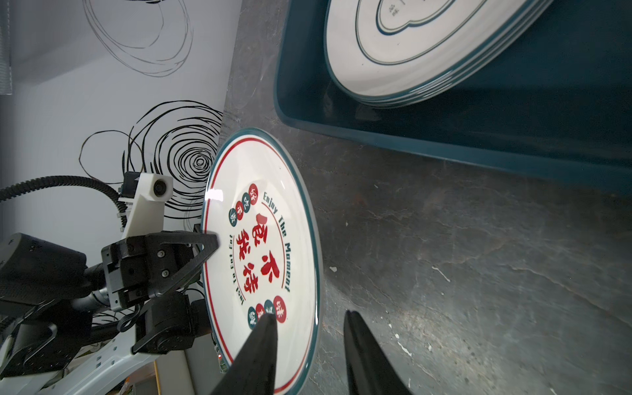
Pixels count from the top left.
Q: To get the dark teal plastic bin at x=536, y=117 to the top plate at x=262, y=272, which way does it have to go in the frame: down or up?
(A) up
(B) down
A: (B) down
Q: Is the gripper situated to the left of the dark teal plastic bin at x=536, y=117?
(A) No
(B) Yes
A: (B) Yes
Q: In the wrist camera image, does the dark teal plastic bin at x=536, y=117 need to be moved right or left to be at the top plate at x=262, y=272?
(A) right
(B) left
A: (B) left
